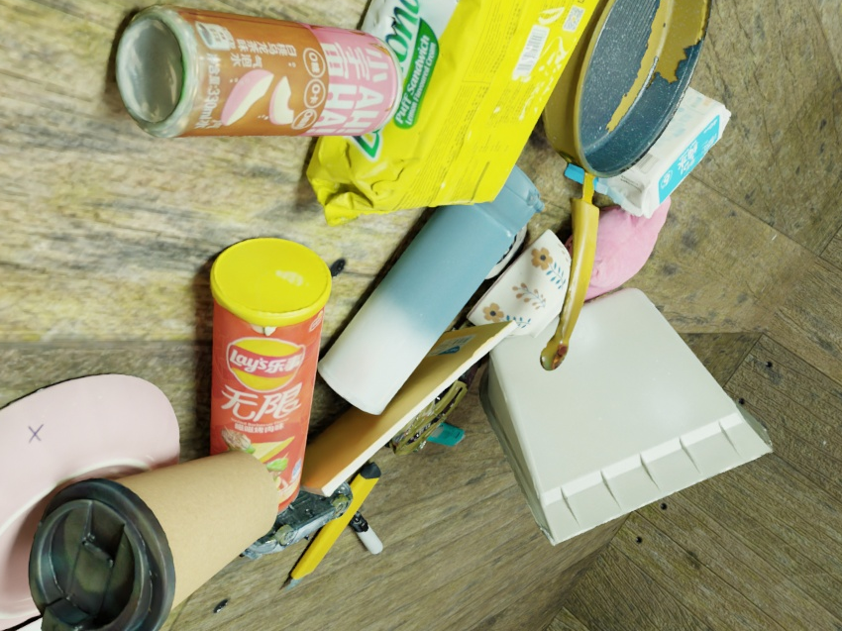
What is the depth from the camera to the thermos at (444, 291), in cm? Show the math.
Edge pixels: (522, 173), (339, 396)
Physical span parallel to the image plane ≈ 22.4 cm
Span in pixels = √((522 − 339)² + (396 − 173)²) = 288 px
Focal length ≈ 910 px
Depth = focal length × physical span ÷ span in pixels = 910 × 22.4 ÷ 288 = 70.8 cm
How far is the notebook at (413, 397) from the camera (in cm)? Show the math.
Edge pixels: (303, 489), (491, 324)
Physical span parallel to the image plane ≈ 20.7 cm
Span in pixels = √((491 − 303)² + (489 − 324)²) = 250 px
Depth = focal length × physical span ÷ span in pixels = 910 × 20.7 ÷ 250 = 75.3 cm
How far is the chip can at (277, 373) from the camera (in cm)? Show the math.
Edge pixels: (320, 259), (280, 511)
Physical span parallel to the image plane ≈ 17.1 cm
Span in pixels = √((320 − 280)² + (511 − 259)²) = 255 px
Depth = focal length × physical span ÷ span in pixels = 910 × 17.1 ÷ 255 = 61.0 cm
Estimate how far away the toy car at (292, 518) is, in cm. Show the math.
Edge pixels: (242, 554), (349, 486)
Physical span parallel to the image plane ≈ 10.9 cm
Span in pixels = √((349 − 242)² + (554 − 486)²) = 127 px
Depth = focal length × physical span ÷ span in pixels = 910 × 10.9 ÷ 127 = 78.1 cm
